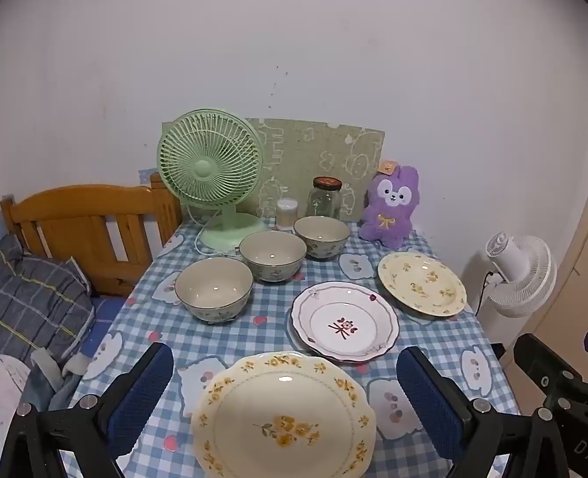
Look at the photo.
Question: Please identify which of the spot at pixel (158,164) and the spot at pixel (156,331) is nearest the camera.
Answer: The spot at pixel (156,331)

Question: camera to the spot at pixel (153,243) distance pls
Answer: 31.8 inches

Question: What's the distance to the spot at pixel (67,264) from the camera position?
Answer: 30.3 inches

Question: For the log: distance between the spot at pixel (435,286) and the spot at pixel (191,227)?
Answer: 24.9 inches

